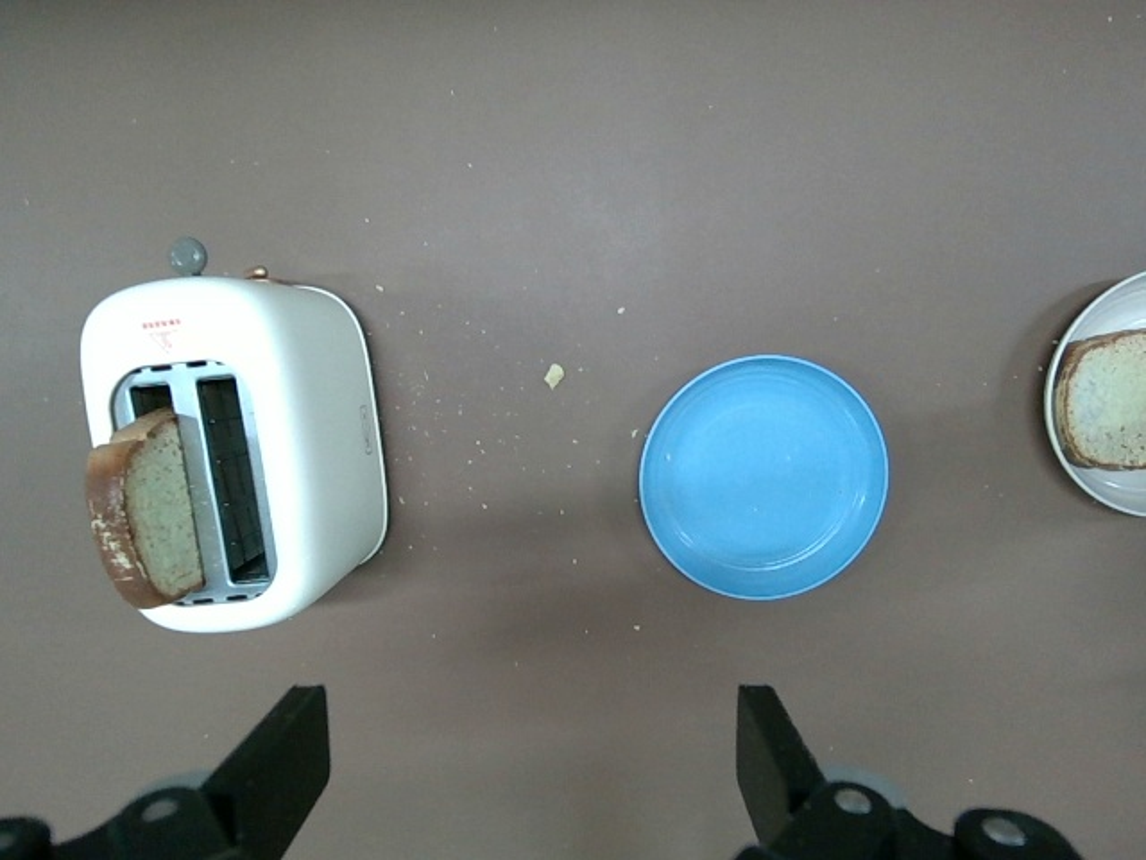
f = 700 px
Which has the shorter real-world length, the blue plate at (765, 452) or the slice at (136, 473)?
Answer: The slice.
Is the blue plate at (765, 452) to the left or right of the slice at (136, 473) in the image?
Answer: Right.
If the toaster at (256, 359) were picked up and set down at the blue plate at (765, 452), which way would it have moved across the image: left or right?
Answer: Right.
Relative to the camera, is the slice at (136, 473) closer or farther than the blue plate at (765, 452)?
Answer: Closer.
